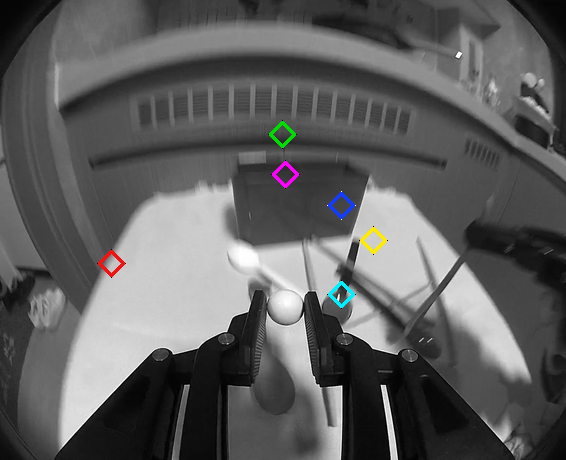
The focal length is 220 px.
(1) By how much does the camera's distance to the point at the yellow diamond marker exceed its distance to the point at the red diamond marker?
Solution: around 0.088 m
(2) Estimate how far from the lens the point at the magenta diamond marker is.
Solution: around 0.323 m
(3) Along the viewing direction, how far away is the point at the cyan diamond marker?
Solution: around 0.243 m
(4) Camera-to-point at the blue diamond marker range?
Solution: around 0.298 m
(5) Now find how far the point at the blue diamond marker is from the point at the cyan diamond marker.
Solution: around 0.125 m
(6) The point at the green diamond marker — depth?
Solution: around 0.380 m
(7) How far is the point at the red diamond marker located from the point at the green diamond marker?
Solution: around 0.368 m
